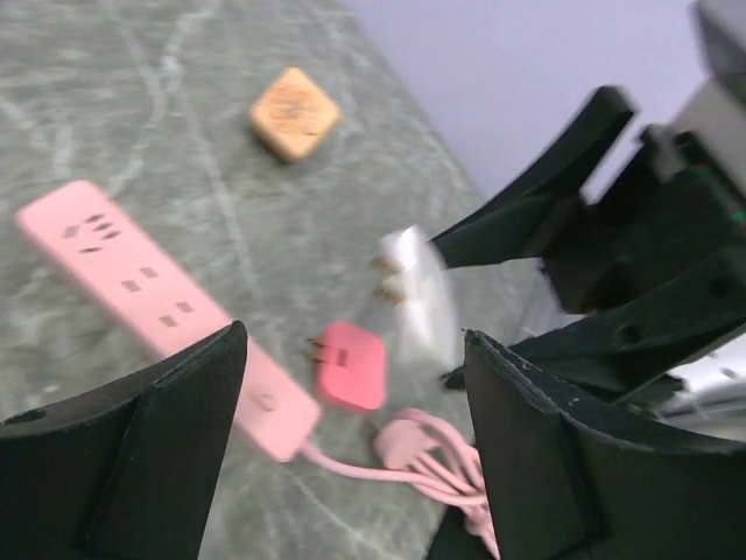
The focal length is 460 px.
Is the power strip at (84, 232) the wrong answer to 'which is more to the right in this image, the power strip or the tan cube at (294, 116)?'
yes

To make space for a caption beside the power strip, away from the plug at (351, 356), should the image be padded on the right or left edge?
left

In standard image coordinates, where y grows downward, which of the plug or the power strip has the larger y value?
the plug

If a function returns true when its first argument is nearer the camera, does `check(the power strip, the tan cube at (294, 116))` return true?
yes

